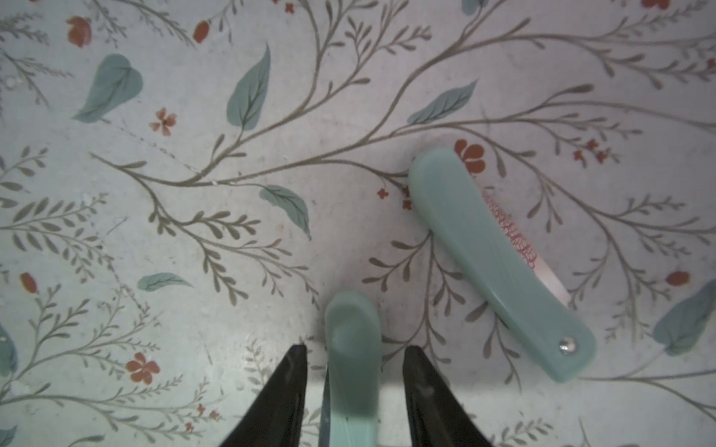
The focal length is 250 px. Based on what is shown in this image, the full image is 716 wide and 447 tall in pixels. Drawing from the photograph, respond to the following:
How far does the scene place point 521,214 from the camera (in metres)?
0.101

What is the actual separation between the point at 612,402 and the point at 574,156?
9.7 cm

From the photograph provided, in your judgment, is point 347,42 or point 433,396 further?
point 347,42

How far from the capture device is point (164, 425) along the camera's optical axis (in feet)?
0.376

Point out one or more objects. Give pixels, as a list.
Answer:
- mint knife (353, 328)

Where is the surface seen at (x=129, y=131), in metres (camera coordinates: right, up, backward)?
(-0.096, 0.035, -0.107)

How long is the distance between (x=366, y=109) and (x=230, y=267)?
0.085m

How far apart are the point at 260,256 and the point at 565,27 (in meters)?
0.148

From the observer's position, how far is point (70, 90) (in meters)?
0.107

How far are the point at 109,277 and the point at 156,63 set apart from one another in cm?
8.9

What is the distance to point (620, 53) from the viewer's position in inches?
3.76

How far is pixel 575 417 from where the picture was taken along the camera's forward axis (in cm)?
10.6

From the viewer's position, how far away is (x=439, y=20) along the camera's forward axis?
0.098 meters

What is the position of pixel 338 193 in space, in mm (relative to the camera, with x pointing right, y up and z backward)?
(-7, 10, -104)

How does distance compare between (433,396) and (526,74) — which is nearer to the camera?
(433,396)

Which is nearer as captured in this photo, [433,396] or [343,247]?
[433,396]

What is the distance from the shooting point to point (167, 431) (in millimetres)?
115

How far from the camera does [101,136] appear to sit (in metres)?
0.107
